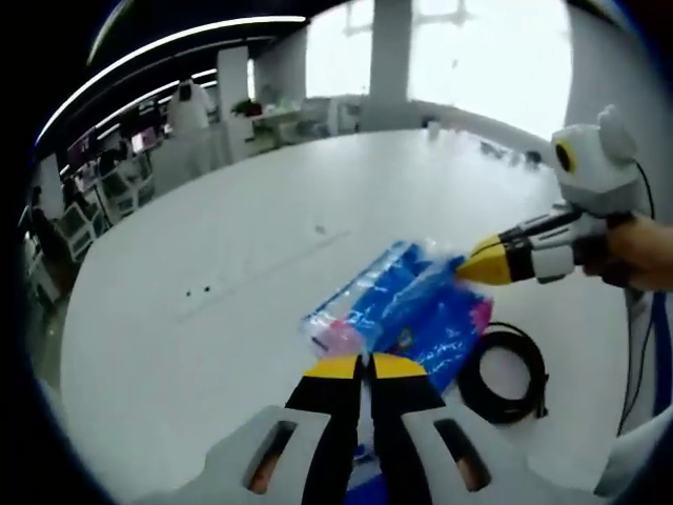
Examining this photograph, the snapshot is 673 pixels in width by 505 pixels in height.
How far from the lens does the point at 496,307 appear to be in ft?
0.798

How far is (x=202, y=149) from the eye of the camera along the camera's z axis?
2.529ft

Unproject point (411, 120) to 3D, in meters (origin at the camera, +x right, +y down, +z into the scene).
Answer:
(0.618, -1.611, 2.203)

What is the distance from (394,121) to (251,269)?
9.024 feet

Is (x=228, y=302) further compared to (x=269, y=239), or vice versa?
(x=269, y=239)

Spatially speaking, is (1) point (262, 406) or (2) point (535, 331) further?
(2) point (535, 331)

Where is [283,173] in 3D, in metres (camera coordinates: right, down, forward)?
(-0.206, -0.233, 0.556)

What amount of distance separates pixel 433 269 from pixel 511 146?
224.0 centimetres

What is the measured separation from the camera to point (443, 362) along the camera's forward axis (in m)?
0.128

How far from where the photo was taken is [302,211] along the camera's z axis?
398 millimetres

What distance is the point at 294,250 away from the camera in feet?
1.042

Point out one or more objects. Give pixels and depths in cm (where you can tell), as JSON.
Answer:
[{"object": "blue plastic packet", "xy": [405, 310], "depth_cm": 14.6}, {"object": "white table", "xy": [263, 231], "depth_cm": 35.2}, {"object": "coiled black cable", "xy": [507, 374]}]

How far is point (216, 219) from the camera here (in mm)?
387

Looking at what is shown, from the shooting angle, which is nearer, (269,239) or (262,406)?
(262,406)

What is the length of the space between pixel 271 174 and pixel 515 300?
62.2 centimetres

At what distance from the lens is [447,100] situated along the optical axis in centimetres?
178.0

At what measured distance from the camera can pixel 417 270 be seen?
0.572ft

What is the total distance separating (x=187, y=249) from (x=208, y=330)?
197mm
